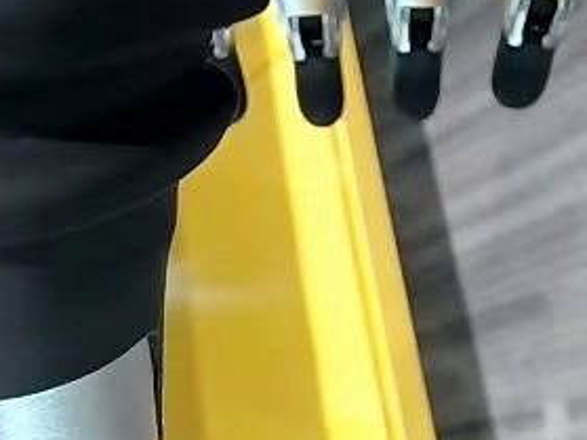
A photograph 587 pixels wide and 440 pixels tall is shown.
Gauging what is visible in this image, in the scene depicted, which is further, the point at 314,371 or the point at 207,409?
the point at 207,409

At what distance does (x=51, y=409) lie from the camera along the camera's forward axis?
0.083 meters

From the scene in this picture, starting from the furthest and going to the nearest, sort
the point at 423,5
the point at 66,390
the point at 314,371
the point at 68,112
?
the point at 314,371
the point at 423,5
the point at 66,390
the point at 68,112

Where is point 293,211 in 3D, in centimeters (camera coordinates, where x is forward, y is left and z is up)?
(66.3, -0.1, 0.8)

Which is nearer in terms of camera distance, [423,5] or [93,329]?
[93,329]

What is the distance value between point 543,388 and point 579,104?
0.966ft

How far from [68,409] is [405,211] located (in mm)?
737

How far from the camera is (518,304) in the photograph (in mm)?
676

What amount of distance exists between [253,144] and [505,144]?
27.6cm

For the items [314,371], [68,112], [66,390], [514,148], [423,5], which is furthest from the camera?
[514,148]

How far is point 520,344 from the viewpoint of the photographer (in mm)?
669

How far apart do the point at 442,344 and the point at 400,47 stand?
2.015 ft

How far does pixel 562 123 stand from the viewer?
65.9 centimetres

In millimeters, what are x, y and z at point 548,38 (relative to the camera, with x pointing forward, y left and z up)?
(152, -61, 43)

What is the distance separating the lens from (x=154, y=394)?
0.096 m

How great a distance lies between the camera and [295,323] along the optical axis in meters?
0.646

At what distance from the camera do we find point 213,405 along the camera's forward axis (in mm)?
731

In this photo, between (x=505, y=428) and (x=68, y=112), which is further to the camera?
(x=505, y=428)

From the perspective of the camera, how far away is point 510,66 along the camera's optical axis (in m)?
0.162

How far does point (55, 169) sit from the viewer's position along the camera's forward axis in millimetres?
62

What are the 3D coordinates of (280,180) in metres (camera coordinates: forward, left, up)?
(0.682, 0.011, 0.041)

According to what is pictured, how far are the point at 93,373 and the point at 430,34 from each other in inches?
4.82
